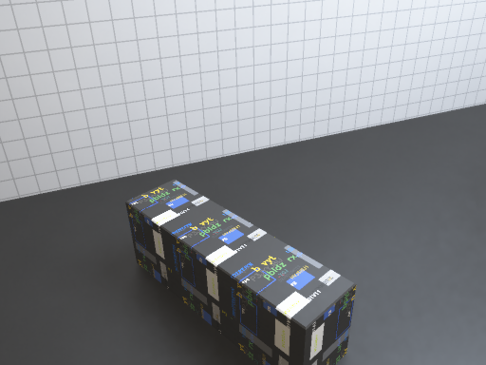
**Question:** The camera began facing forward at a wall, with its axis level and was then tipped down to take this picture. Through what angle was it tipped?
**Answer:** 31 deg

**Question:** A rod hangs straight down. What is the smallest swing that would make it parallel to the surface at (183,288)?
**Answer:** 0 deg

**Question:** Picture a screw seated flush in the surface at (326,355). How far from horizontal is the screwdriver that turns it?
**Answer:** 0 deg

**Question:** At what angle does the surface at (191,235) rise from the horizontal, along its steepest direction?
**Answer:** 0 deg

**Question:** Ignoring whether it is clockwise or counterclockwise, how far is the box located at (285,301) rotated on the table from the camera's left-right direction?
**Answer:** 46 deg

